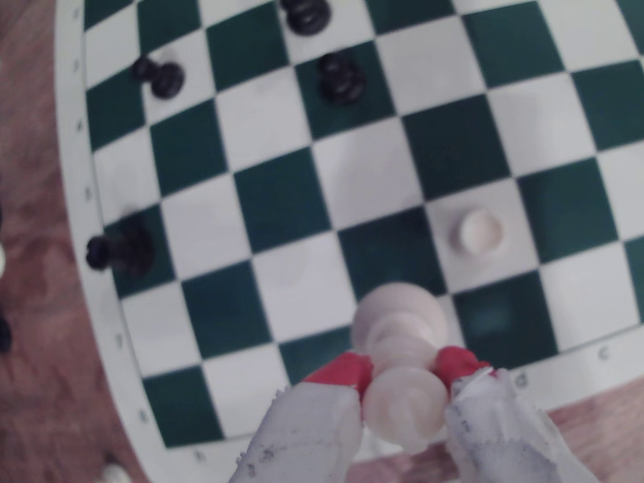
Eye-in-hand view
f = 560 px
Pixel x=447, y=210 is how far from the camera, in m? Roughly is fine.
0.21
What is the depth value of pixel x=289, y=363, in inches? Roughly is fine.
9
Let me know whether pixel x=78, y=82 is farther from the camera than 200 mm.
yes
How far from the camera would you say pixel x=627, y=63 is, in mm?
188
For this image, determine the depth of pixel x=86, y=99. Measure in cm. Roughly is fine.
24
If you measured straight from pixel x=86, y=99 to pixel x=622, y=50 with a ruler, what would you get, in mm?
251
